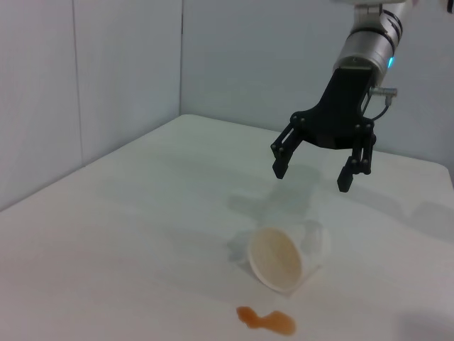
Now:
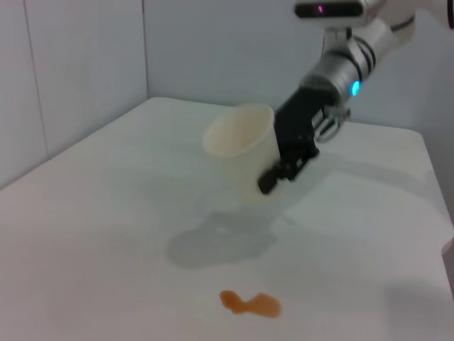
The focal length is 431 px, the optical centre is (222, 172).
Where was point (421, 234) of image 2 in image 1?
[440, 268]
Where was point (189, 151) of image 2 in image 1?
[215, 168]
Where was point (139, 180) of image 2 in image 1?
[166, 193]
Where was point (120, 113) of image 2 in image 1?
[152, 127]
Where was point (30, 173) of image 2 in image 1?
[65, 179]
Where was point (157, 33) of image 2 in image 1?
[192, 54]
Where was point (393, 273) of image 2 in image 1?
[409, 303]
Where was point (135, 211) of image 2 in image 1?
[161, 222]
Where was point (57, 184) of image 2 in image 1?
[89, 190]
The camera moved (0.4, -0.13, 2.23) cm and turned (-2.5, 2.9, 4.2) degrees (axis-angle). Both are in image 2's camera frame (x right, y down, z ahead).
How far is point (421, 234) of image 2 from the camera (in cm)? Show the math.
Match in image 1: (440, 268)
Lens distortion: small
Without the rotation = (440, 268) rotated by (2.5, -2.9, -4.2) degrees = (417, 232)
Shift in x = 417 - 421 = -4 px, too small to triangulate
Depth by eye: about 55.2 cm
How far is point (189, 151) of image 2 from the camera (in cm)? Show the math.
Match in image 1: (215, 168)
Lens distortion: small
Without the rotation = (215, 168) rotated by (2.5, -2.9, -4.2) degrees = (192, 150)
Shift in x = 192 - 189 = 3 px, too small to triangulate
Depth by eye: about 74.4 cm
